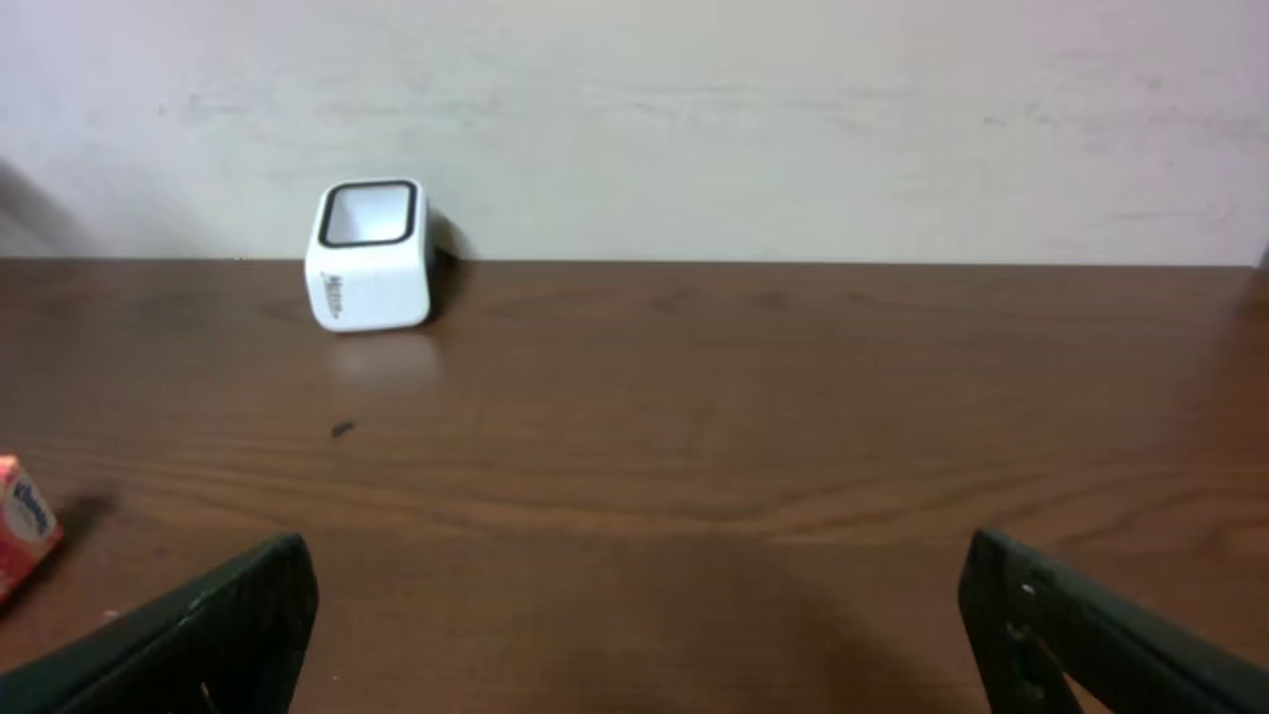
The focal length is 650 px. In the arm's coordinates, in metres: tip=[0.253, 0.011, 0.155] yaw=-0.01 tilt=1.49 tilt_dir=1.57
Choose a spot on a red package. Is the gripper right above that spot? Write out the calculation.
Red package: pixel (36, 528)
Going straight down, the gripper lands: below the image
Error right in the image ≈ -0.290 m
Error up in the image ≈ 0.155 m
Image right, in the arm's axes = (cos(yaw), sin(yaw)) = (cos(-0.01), sin(-0.01)) = (1.000, -0.010)
Image up, in the arm's axes = (-sin(yaw), cos(yaw)) = (0.010, 1.000)
Move = error right × image right + error up × image up = -0.290 × (1.000, -0.010) + 0.155 × (0.010, 1.000) = (-0.288, 0.158) m
Goal = tip + move = (0.253, 0.011) + (-0.288, 0.158) = (-0.035, 0.169) m
Distance to move = √((-0.288)² + 0.158²) = 0.328 m
Lined up (within 0.02 m)? 0.328 ≥ 0.02, so no
